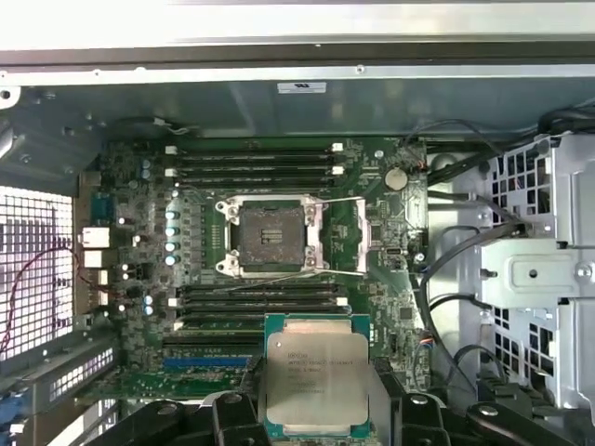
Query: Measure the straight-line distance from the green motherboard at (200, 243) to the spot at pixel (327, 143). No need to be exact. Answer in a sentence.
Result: The actual distance between the green motherboard at (200, 243) and the spot at pixel (327, 143) is close to 15 cm.
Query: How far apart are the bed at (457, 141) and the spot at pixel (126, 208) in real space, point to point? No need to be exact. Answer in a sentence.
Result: I can't find the bed in this picture.
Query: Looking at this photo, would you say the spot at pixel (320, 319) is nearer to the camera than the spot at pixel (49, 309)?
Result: yep
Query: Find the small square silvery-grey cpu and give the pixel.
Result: (316, 379)
